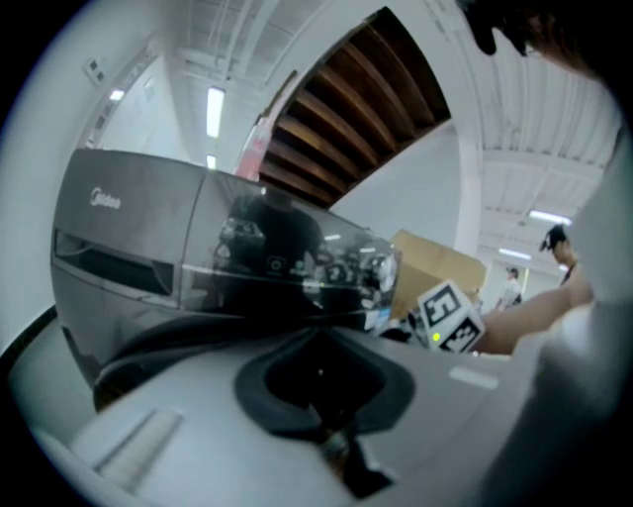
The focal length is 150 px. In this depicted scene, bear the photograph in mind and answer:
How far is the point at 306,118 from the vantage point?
1.07 m

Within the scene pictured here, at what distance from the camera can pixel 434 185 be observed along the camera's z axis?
117.3 centimetres

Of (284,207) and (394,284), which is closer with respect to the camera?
(284,207)

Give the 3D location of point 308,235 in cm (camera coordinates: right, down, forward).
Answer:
(-1.1, -2.1, 16.4)

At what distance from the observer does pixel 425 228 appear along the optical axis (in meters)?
1.23

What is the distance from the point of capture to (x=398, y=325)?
0.741 ft

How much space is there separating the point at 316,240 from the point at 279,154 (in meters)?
1.56

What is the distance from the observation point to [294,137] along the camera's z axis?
1197 mm

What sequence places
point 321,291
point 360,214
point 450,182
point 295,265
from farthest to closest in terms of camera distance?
point 360,214, point 450,182, point 321,291, point 295,265

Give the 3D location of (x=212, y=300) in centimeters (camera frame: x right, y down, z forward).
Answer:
(-10.0, 4.4, 12.0)

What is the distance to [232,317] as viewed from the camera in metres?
0.13

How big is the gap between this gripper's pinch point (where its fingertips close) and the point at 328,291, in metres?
0.08

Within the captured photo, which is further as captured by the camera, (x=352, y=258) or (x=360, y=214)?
(x=360, y=214)

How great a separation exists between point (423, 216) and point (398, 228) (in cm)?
28.7

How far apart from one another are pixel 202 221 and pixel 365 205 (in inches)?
74.47

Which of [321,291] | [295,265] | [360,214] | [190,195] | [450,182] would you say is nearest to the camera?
[190,195]

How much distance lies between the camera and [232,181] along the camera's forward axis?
117mm

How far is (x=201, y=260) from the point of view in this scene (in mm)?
111

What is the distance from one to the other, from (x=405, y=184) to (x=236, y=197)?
177.7 cm

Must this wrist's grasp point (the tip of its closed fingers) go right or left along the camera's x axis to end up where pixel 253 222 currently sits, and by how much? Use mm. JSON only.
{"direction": "left", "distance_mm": 69}

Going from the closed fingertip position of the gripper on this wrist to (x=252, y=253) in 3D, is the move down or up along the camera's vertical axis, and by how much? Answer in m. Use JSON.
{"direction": "up", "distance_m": 0.053}

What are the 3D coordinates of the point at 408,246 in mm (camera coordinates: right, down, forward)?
(522, -45, 780)

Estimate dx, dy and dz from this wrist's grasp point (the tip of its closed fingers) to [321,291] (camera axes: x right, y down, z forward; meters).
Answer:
(-0.003, -0.006, 0.075)

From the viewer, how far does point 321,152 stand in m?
1.35

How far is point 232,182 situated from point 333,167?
1849 millimetres

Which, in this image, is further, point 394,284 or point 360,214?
point 360,214

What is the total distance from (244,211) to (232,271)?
0.06m
